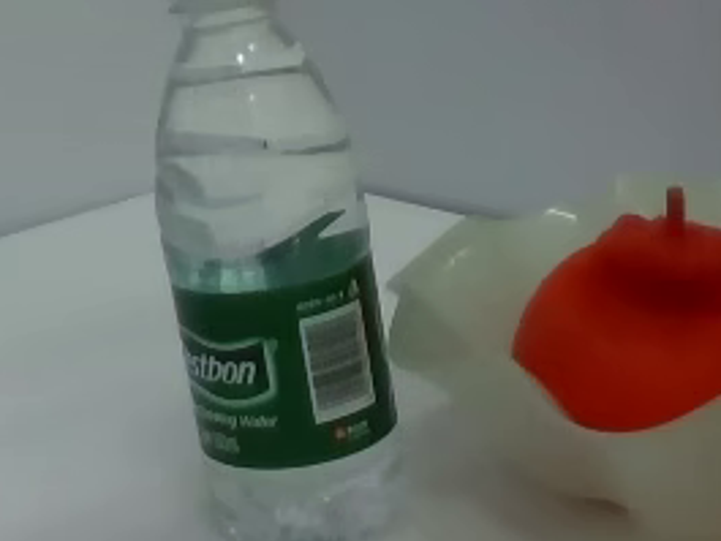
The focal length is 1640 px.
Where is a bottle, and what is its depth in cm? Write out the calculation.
Location: (262, 210)
Edges: (168, 259), (366, 224)
Size in pixels = sqrt((366 - 168)**2 + (259 - 224)**2) = 201 px
Real size ~ 5.7 cm
Distance from the camera = focal length * real size / size in pixels = 1640 * 5.7 / 201 = 46.5 cm
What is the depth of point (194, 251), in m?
0.457
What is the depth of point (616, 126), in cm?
67.1
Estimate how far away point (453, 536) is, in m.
0.467
